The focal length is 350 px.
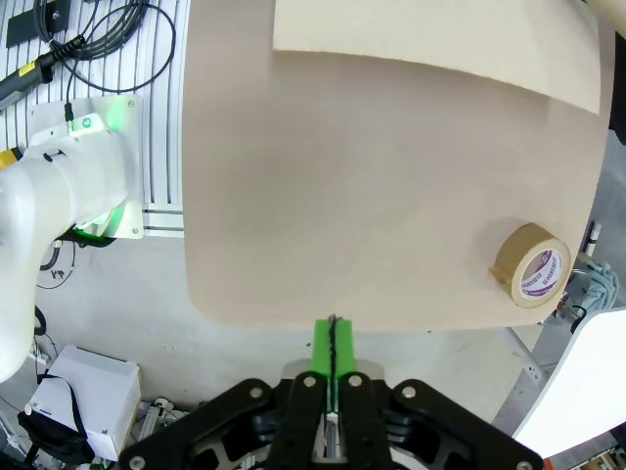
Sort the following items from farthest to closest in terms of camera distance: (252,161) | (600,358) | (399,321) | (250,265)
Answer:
(600,358), (399,321), (250,265), (252,161)

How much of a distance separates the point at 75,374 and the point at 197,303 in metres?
1.55

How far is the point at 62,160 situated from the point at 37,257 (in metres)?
0.12

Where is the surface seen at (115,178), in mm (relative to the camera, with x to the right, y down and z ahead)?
(-293, -96, 457)

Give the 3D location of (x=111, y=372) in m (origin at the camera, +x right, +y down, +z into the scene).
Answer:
(-1.039, 0.668, 1.512)

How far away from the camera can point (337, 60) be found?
0.34 metres

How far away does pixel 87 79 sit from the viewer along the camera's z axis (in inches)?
17.31

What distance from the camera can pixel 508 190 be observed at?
411 mm

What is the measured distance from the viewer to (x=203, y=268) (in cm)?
42.8

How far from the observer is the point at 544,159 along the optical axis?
1.297 feet

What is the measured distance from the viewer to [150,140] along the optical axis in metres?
0.49

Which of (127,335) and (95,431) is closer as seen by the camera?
(95,431)

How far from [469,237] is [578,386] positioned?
621 mm

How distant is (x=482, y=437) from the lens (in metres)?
0.08

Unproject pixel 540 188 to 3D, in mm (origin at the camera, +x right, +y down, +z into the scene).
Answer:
(317, -76, 412)

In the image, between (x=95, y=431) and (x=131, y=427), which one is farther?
(x=131, y=427)

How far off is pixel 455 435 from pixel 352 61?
0.36 m

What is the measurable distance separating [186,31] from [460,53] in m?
0.40

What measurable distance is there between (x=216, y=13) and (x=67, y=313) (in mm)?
1764

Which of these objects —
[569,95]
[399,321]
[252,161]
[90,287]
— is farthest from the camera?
[90,287]

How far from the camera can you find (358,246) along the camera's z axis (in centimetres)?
42.9

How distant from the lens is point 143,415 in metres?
1.73

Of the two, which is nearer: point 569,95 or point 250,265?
point 569,95
